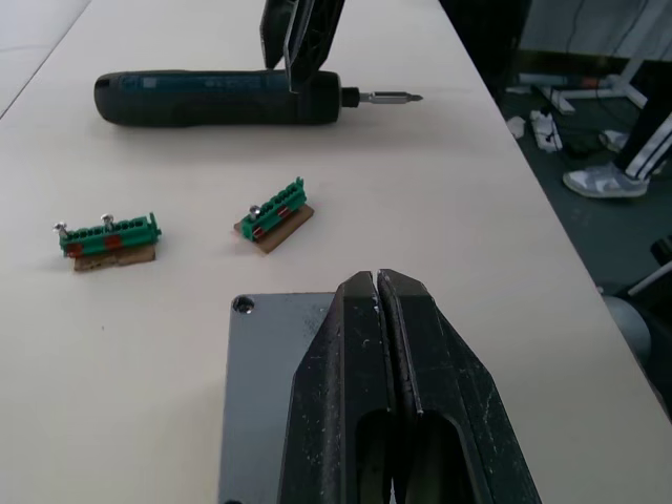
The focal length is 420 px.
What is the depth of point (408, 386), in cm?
6.1
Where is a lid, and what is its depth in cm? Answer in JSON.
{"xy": [297, 26], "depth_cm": 26.1}
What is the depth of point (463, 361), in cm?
6.6
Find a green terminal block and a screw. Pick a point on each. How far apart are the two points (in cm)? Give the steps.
Green terminal block: at (263, 217), depth ≈ 23.3 cm
Screw: at (59, 228), depth ≈ 21.1 cm
Gap in the image plane ≈ 10.2 cm
Depth gap = 23.3 − 21.1 = 2.2 cm
Distance = √(gap in the image plane² + depth gap²) = √(10.2² + 2.2²) = 10.4 cm
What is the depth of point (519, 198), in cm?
29.0
